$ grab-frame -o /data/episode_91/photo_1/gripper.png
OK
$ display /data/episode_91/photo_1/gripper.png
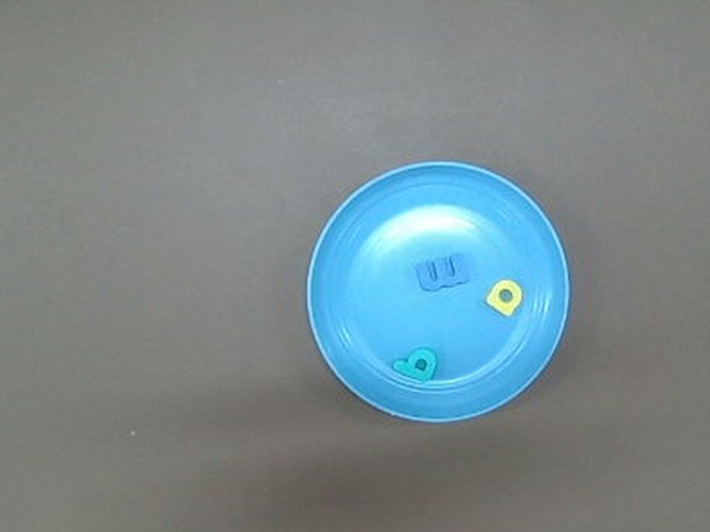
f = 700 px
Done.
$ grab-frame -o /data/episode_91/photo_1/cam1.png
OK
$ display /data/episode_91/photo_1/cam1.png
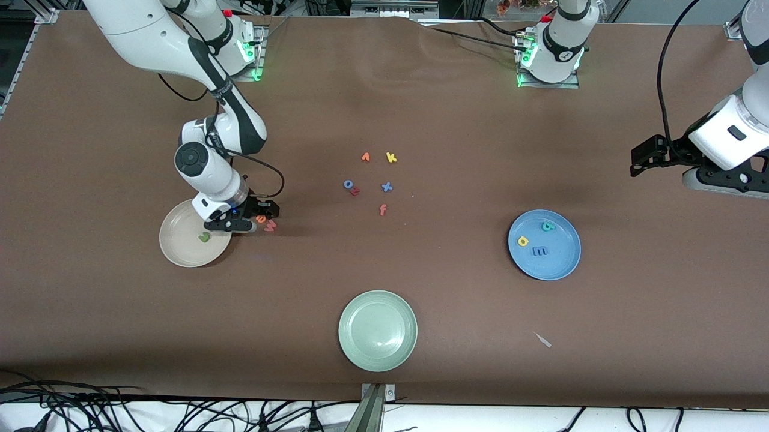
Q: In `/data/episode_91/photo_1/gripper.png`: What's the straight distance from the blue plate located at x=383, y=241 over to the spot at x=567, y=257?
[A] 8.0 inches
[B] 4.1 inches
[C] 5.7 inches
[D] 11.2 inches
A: C
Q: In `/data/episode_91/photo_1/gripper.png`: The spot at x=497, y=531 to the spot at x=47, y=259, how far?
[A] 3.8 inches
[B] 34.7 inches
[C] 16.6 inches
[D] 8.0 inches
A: C
